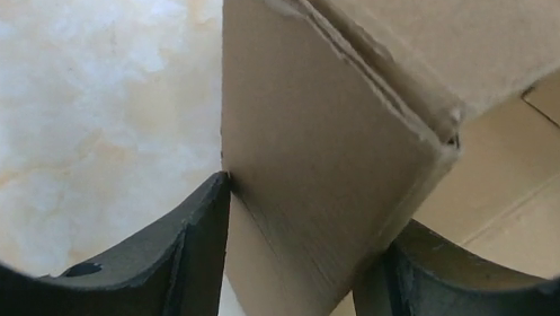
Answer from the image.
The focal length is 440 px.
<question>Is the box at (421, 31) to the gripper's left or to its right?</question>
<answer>The box at (421, 31)? right.</answer>
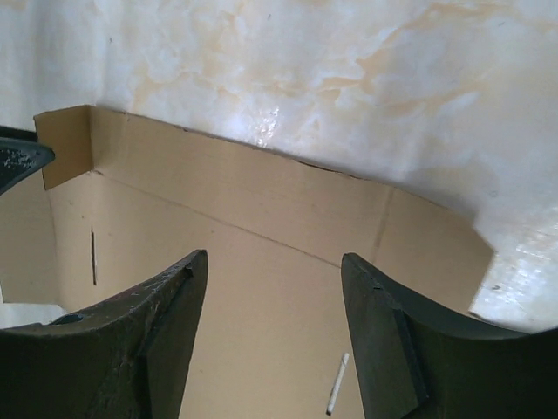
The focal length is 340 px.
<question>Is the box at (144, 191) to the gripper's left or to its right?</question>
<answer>The box at (144, 191)? left.</answer>
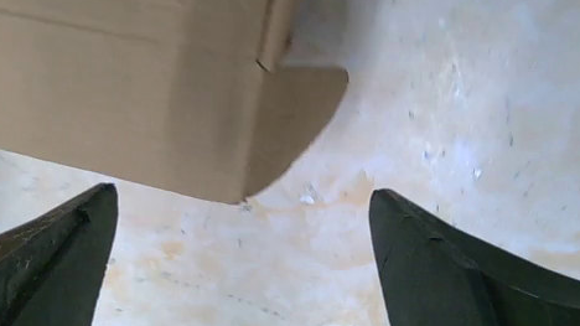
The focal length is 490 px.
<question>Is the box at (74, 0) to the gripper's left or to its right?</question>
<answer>The box at (74, 0)? left.</answer>
